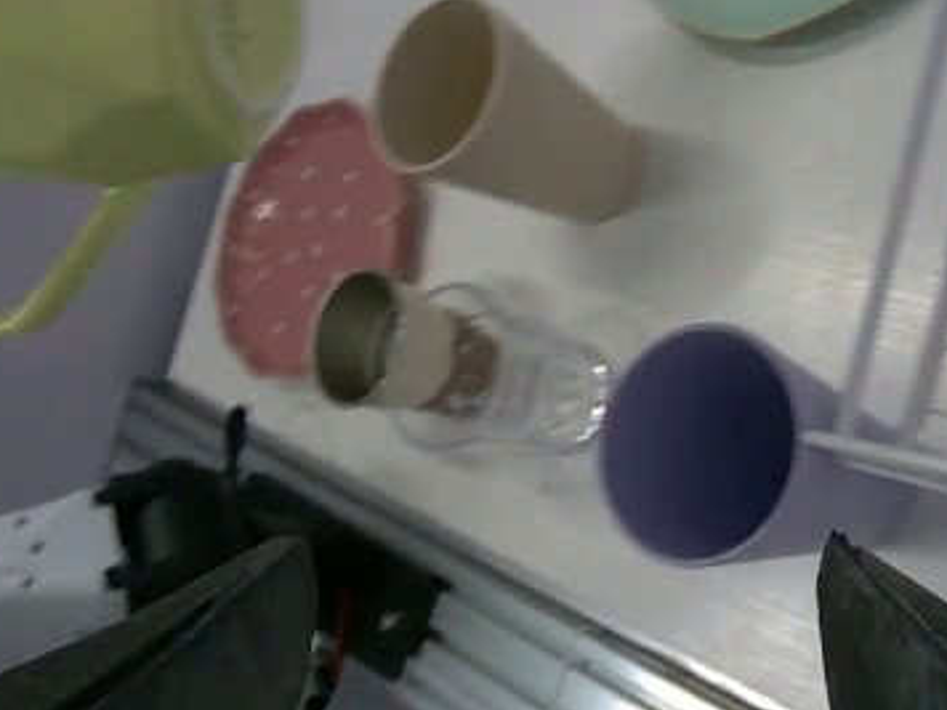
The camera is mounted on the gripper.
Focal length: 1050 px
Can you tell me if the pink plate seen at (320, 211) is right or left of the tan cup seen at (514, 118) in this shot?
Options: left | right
left

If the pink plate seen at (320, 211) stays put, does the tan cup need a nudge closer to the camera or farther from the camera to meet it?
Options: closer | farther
farther

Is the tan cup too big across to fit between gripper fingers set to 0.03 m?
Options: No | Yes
Yes

